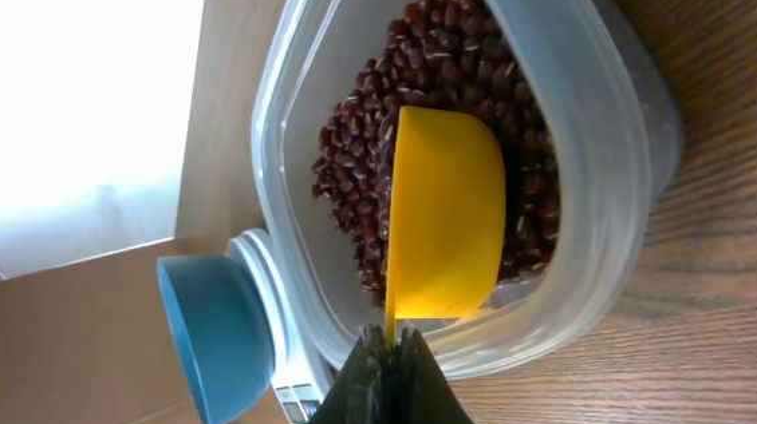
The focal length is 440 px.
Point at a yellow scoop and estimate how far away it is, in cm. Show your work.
Location: (448, 197)
Edges: (390, 224), (503, 229)
Apparent size = √((503 − 390)² + (229 − 224)²) = 113 px
Real size ≈ 2.9 cm
Distance from the camera = focal length × real size ÷ apparent size = 440 × 2.9 ÷ 113 = 11.3 cm
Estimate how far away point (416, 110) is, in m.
0.117
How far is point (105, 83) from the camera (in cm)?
54.9
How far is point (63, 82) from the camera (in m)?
0.521
